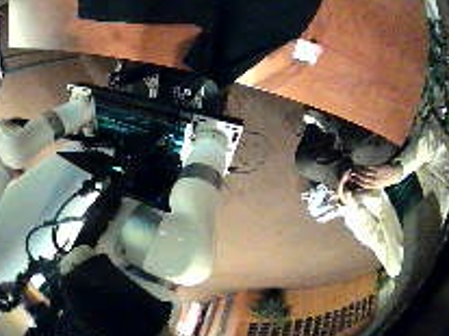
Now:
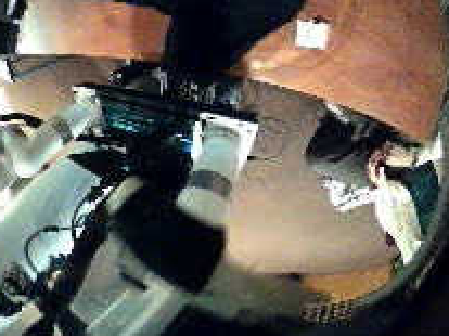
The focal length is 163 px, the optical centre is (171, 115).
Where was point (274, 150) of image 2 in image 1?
[254, 164]
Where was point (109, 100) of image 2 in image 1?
[103, 101]
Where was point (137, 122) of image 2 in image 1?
[129, 123]
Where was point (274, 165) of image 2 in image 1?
[254, 178]
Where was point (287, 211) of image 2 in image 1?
[267, 224]
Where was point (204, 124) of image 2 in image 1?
[195, 126]
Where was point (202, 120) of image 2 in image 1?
[194, 122]
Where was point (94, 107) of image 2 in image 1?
[88, 106]
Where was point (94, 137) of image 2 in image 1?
[84, 137]
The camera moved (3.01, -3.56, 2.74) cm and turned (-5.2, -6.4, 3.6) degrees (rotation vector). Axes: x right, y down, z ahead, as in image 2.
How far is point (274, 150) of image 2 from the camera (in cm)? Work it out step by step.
Match in image 1: (254, 164)
Lens distortion: too large to triangulate
Depth ~ 107.8 cm
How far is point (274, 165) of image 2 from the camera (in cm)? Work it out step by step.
Match in image 1: (254, 178)
Lens distortion: too large to triangulate
Depth ~ 113.5 cm
